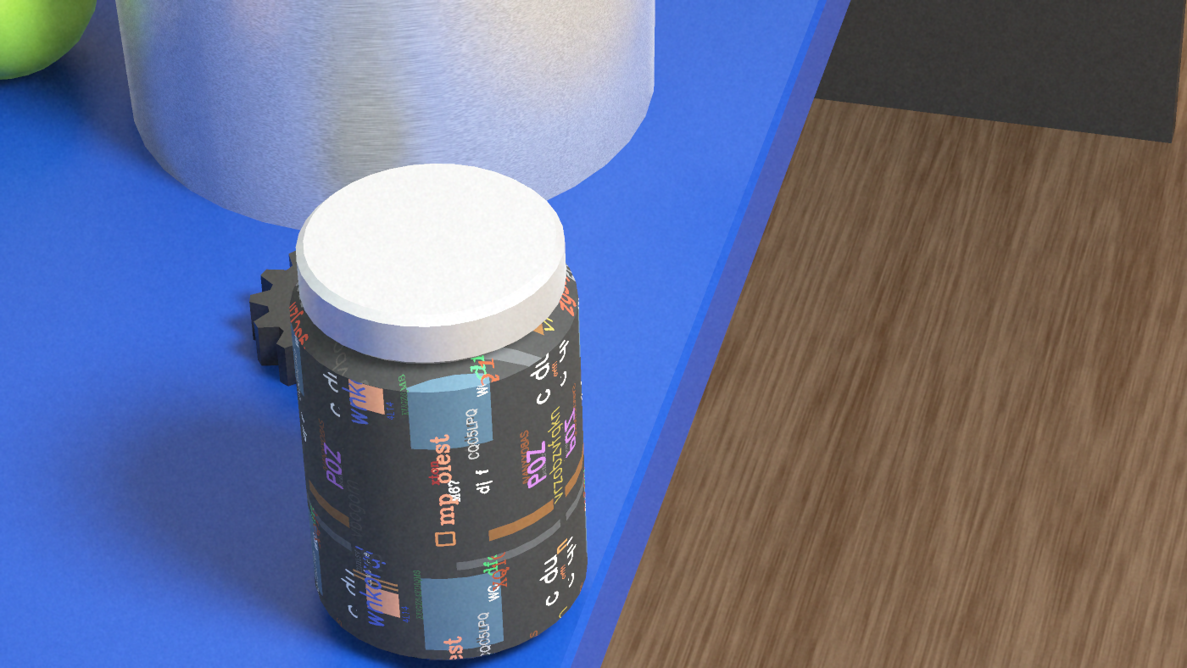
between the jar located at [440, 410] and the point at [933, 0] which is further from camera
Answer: point at [933, 0]
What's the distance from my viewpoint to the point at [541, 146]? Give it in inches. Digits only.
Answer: 44.0
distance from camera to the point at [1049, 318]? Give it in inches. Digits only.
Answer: 99.1
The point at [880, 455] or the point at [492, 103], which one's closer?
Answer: point at [492, 103]
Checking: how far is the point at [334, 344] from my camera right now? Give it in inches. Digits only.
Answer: 36.2
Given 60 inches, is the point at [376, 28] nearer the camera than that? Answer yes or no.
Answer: yes
